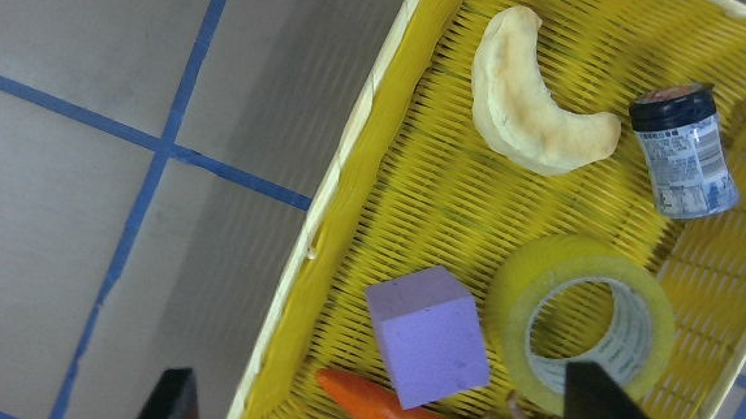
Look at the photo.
<question>Please report the distance between the fingertips and the tape. (Unit: mm) Number only.</question>
<answer>254</answer>
